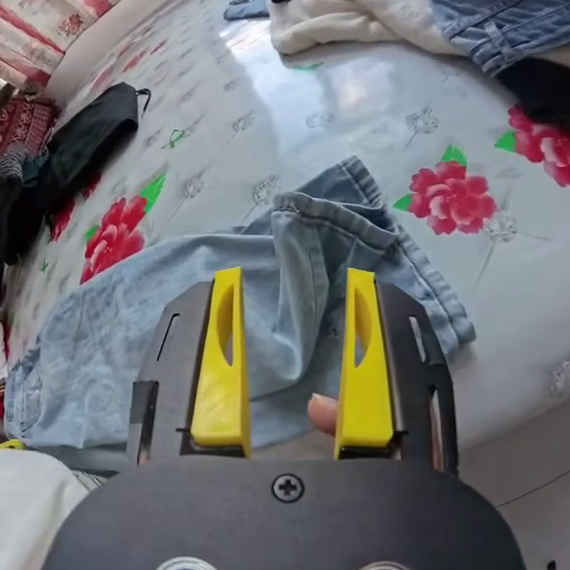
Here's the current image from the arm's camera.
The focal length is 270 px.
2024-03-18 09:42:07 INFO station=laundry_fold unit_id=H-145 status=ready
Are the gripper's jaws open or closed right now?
The gripper is open, with a clear gap between its two jaws.

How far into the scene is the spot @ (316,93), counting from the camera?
around 424 mm

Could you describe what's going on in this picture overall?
A black gripper with yellow fingertips is held over a light blue denim garment lying on a shiny, flower-patterned surface. More clothes are spread around the edges, including dark items on the left and white and denim ones at the top right. A fingertip is also visible near the gripper's right jaw.

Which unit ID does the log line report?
The unit ID in the log is H-145.

